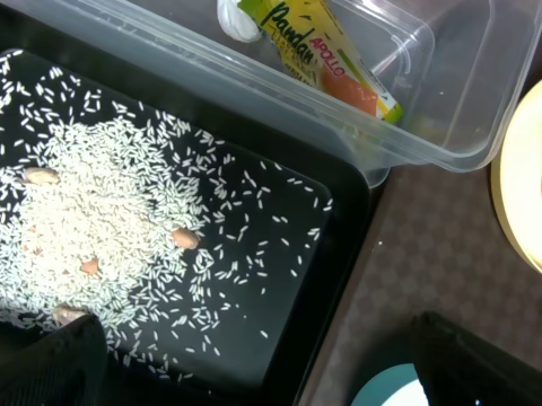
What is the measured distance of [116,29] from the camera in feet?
0.56

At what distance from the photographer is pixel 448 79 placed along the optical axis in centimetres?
23.8

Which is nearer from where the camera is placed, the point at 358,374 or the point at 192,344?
the point at 192,344

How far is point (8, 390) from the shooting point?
58mm

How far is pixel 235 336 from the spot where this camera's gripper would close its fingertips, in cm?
16.7

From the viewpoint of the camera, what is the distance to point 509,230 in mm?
287

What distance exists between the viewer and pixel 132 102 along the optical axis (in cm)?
24.4

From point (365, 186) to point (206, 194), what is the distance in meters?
0.11

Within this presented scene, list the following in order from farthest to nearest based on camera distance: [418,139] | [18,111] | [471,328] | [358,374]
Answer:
[471,328] > [358,374] > [18,111] > [418,139]

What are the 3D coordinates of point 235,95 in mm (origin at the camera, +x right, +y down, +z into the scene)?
(-19, -58, 198)

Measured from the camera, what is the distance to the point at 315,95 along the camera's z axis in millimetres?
163

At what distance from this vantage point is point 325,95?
164 millimetres

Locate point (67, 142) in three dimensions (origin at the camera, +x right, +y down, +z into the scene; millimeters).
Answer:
(-134, -40, 235)

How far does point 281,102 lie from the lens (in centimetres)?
17.5

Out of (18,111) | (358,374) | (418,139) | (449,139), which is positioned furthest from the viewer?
(358,374)

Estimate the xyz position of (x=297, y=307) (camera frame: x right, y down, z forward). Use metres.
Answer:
(0.018, 0.073, 0.258)

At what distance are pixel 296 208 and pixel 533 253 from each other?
19.4cm

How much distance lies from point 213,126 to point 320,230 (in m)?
0.10

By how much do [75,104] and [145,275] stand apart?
0.12m

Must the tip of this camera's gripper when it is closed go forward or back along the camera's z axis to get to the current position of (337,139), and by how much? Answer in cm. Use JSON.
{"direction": "forward", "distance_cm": 10.4}

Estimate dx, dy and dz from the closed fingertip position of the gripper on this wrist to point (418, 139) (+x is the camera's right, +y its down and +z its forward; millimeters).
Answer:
(72, -63, 76)

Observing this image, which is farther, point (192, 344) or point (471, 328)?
point (471, 328)

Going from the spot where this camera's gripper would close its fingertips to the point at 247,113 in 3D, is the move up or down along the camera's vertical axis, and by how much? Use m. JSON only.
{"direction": "up", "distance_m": 0.088}

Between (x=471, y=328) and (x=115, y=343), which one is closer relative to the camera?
(x=115, y=343)

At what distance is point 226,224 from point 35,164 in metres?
0.13

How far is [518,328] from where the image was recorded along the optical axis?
0.29 meters

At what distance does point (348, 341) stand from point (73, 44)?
0.27 m
